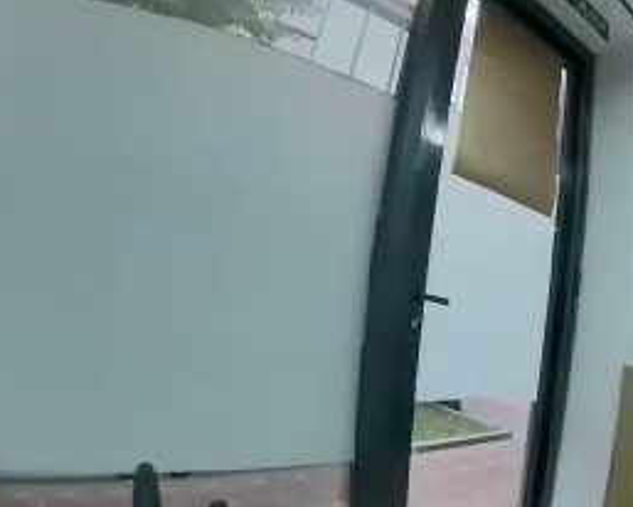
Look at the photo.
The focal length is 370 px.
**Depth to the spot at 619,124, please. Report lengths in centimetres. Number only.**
131.5

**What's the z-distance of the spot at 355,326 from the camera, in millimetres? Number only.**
1082

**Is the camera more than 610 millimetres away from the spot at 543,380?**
Yes

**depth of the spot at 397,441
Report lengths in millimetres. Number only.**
1032

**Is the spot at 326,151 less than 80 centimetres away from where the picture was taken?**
No

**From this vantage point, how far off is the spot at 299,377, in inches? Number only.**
40.0

